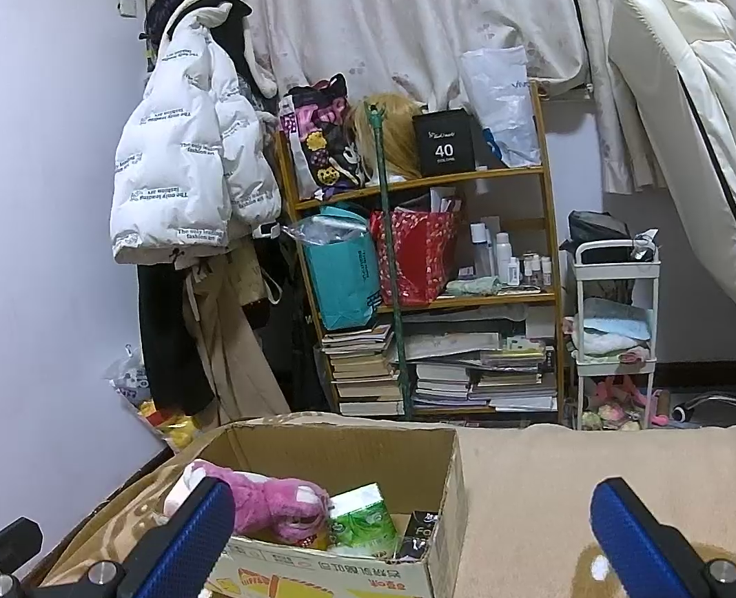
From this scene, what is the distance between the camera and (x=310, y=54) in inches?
47.76

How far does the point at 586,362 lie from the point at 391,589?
80.1 centimetres

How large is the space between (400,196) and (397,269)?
197 mm

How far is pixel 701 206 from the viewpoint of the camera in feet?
2.099

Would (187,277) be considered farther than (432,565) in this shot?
Yes

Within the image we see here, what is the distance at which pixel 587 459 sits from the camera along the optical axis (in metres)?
0.412

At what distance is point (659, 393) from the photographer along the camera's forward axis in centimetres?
110.1

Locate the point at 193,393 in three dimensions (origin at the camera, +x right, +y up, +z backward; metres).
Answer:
(-0.511, -0.259, -1.145)

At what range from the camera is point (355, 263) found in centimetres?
110.2

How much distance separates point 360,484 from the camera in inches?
15.34

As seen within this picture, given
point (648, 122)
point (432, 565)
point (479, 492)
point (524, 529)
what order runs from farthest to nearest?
point (648, 122) > point (479, 492) > point (524, 529) > point (432, 565)

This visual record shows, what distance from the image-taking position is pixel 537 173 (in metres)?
0.927

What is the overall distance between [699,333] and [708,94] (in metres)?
0.932

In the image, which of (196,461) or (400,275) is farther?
(400,275)

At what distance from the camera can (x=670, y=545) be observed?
0.197ft

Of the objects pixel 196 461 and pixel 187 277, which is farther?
pixel 187 277

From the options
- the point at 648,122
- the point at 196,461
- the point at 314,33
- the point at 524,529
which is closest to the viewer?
the point at 196,461

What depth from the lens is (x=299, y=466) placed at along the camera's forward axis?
406 millimetres

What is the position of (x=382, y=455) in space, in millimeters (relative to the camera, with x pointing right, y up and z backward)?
(11, -142, -370)

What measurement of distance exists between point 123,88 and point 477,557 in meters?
1.682

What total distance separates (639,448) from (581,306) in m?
0.491

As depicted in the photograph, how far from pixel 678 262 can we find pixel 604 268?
0.537 meters

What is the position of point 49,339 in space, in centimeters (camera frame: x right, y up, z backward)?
(-93.7, -7.5, -98.4)
